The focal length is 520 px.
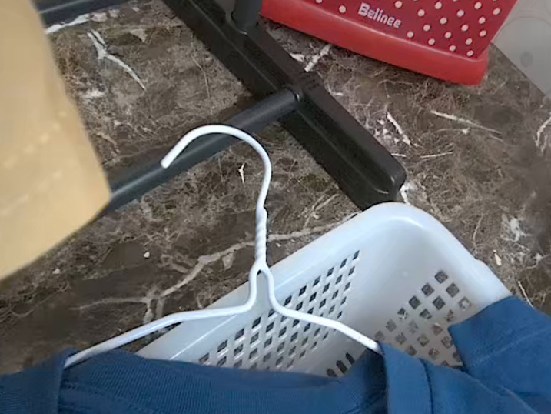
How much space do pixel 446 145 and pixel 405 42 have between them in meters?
0.106

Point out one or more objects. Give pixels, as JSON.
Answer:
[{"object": "white hanger", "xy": [261, 222]}]

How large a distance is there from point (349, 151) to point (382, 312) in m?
0.142

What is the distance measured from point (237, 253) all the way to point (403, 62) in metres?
0.279

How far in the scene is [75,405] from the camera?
0.189 meters

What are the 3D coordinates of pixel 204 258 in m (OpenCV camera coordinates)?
(-0.048, 0.036, 0.379)

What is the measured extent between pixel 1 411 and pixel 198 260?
19.7 centimetres

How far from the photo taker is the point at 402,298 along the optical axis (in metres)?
0.328

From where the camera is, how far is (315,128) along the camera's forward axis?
0.441 m

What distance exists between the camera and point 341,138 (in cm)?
43.1

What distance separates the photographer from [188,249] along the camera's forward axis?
380mm

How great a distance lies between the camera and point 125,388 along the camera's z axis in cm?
19.7

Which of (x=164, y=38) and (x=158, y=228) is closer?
(x=158, y=228)

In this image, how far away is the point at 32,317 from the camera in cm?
33.2

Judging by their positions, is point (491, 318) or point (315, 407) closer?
point (315, 407)

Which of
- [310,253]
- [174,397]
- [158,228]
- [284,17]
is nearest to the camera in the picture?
[174,397]

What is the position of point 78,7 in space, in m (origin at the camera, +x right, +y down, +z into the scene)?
(-0.152, -0.148, 0.445)

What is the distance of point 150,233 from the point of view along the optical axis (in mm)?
380
